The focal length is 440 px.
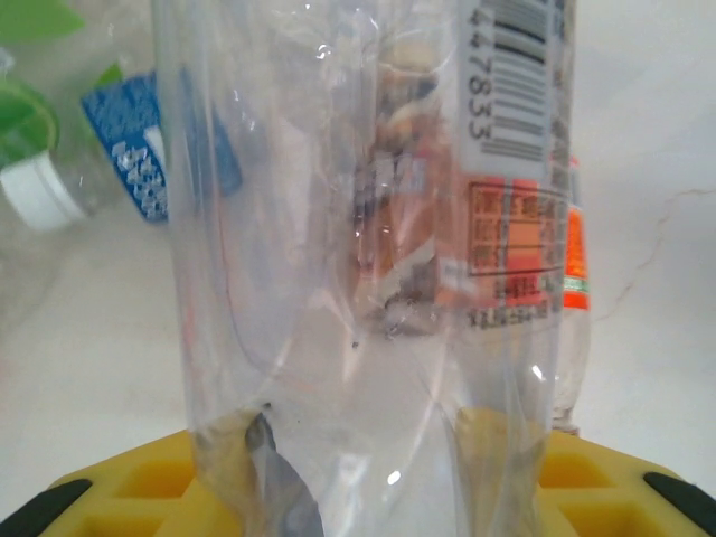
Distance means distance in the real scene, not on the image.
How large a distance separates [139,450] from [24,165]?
164 millimetres

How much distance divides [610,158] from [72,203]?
316 mm

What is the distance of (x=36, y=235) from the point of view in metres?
0.22

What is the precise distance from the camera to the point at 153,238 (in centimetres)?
22.7

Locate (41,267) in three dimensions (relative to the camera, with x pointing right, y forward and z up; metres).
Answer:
(-0.156, 0.214, 0.000)

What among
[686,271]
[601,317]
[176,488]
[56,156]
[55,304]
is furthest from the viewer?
[686,271]

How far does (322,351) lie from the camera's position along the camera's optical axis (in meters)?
0.23

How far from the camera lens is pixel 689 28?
34.3cm

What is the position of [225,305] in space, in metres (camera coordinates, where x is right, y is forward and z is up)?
(-0.068, 0.223, -0.019)

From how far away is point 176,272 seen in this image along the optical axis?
225 mm

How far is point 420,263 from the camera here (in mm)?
229

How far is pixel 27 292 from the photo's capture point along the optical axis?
21.0 centimetres

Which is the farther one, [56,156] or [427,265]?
[427,265]

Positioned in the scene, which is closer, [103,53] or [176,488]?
[176,488]

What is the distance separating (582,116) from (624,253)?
0.324 feet

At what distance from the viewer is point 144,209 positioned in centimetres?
19.1
